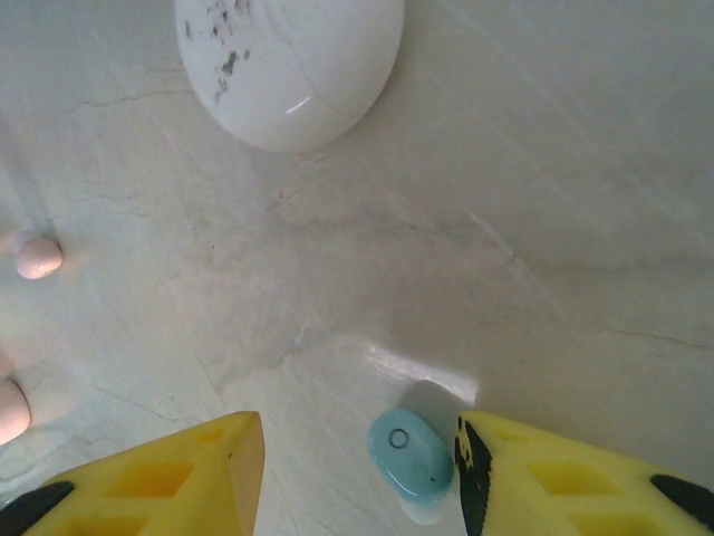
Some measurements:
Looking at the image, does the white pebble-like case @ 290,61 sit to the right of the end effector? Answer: No
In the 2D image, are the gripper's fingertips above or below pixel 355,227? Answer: Below
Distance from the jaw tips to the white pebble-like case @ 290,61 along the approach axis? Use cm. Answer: 1.4
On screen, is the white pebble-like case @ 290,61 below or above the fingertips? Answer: Above
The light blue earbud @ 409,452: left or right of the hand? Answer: right
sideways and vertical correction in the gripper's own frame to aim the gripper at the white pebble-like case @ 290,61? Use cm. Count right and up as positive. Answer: [-1.2, 7.1]
